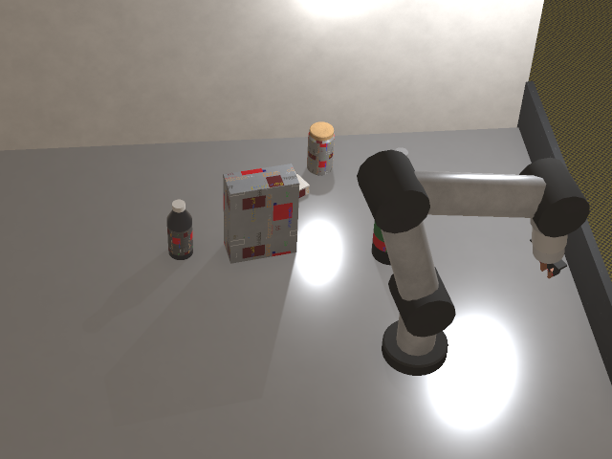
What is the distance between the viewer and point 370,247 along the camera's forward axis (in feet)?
9.930

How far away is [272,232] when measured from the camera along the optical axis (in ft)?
9.636

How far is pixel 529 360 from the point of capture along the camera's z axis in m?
2.790

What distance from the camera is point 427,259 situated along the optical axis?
2551mm

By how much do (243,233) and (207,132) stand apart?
0.505 m

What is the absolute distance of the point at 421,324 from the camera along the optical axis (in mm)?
2641

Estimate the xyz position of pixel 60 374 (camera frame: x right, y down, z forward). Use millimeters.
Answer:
(-523, 309, 2716)

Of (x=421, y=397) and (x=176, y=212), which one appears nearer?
(x=421, y=397)

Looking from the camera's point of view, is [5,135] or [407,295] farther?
[5,135]

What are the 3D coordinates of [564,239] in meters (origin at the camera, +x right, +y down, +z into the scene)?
(0.530, 0.021, 2.610)

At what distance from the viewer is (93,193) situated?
3128mm

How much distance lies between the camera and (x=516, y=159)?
3.277 meters

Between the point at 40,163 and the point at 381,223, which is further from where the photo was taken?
the point at 40,163

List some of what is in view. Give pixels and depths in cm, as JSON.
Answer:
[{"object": "bottle", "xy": [180, 231], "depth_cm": 291.0}]

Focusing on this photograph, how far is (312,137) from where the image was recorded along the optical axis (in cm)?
312.9

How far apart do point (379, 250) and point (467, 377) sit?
0.390 metres

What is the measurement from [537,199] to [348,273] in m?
0.611

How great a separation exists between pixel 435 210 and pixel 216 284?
26.82 inches
